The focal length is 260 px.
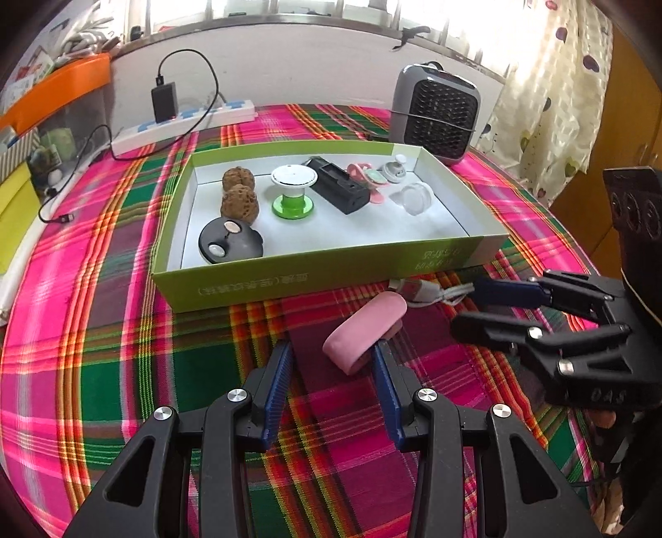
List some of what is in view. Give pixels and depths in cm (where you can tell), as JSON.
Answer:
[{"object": "black disc", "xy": [230, 242], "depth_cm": 14.3}, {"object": "black block", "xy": [339, 186], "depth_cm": 19.3}, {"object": "pink oblong case", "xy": [364, 331], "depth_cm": 11.6}, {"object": "cable", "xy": [422, 290]}, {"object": "power strip", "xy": [186, 120], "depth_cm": 29.2}, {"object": "grey heater", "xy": [435, 112], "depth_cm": 24.1}]

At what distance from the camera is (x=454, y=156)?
0.929ft

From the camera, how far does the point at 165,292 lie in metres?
0.11

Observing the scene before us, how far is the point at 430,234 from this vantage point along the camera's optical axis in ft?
0.66

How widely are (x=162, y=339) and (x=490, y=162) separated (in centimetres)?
56.1

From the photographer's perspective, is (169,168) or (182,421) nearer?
(182,421)

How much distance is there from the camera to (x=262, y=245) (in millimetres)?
169

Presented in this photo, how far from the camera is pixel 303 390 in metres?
0.12

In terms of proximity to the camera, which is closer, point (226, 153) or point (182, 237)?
point (182, 237)

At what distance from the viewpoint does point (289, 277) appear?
0.13m

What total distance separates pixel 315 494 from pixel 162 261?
13.8cm

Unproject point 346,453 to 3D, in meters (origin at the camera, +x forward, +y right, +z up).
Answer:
(0.099, 0.007, -0.079)

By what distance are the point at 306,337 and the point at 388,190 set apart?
0.17 meters

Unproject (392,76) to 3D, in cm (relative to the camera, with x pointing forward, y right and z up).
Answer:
(45.0, 14.8, 49.0)

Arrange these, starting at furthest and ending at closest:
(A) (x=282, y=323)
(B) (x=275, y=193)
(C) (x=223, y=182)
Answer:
1. (B) (x=275, y=193)
2. (C) (x=223, y=182)
3. (A) (x=282, y=323)

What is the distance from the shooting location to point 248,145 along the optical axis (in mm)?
196

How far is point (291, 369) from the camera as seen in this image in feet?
0.39
